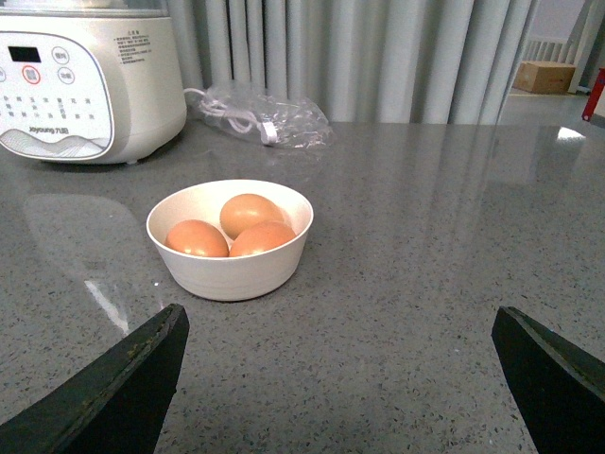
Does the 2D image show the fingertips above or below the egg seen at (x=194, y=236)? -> below
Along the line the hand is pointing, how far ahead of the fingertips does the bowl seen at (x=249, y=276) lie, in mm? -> 117
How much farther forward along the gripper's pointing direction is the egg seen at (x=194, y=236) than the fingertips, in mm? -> 141
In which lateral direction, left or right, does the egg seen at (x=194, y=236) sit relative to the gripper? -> left
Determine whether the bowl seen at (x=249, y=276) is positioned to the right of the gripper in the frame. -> no
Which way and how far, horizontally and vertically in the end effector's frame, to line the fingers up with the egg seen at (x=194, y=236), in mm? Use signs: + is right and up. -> (-82, -60)
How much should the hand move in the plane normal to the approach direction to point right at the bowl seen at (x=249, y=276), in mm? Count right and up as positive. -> (-43, -75)
